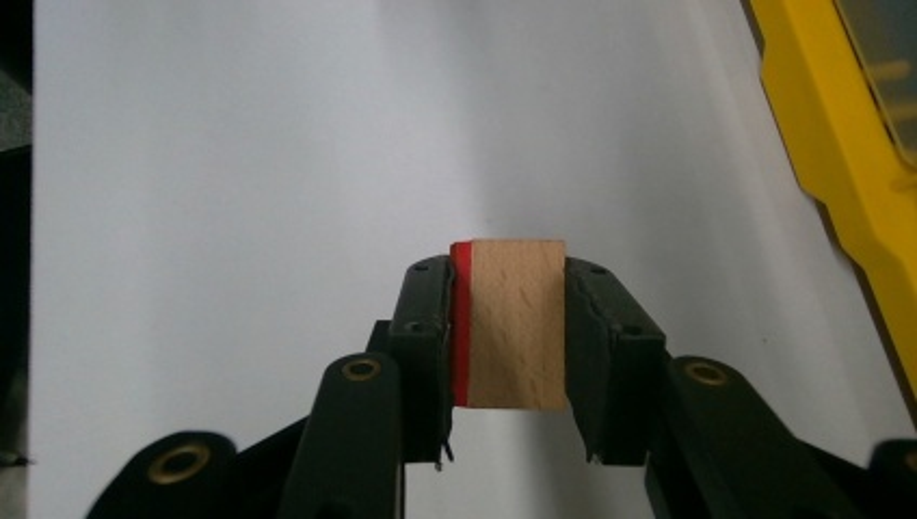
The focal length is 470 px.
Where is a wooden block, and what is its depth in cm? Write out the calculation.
Location: (507, 301)
Endpoints: (509, 241), (509, 407)
Size in pixels = 407 - 241 = 166 px
Physical size ≈ 2.8 cm
Depth = focal length * physical size / size in pixels = 470 * 2.8 / 166 = 7.9 cm
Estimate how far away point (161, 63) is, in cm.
19.2
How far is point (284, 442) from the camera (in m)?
0.064
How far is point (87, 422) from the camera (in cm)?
16.5
